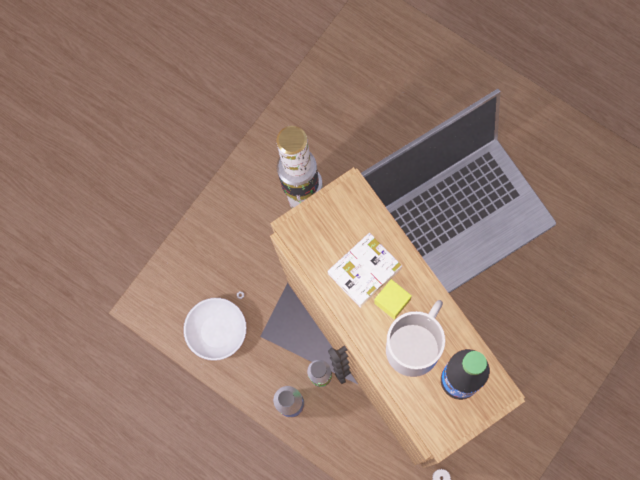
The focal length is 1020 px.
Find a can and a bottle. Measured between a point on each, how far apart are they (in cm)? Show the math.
Can: at (294, 150), depth ≈ 174.7 cm
Bottle: at (289, 401), depth ≈ 187.4 cm
Offset across the image ≈ 45.1 cm
Depth offset = 187.4 − 174.7 = 12.7 cm
Total distance = √(offset across the image² + depth offset²) = √(45.1² + 12.7²) = 46.9 cm
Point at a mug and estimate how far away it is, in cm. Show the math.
Location: (415, 342)
Edges: (413, 312), (417, 376)
Size in pixels = √((417 − 413)² + (376 − 312)²) = 64 px
Real size ≈ 9.6 cm
Depth = focal length × real size ÷ size in pixels = 1020 × 9.6 ÷ 64 = 153.0 cm
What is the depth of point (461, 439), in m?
1.545
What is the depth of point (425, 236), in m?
2.052
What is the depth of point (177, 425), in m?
2.722
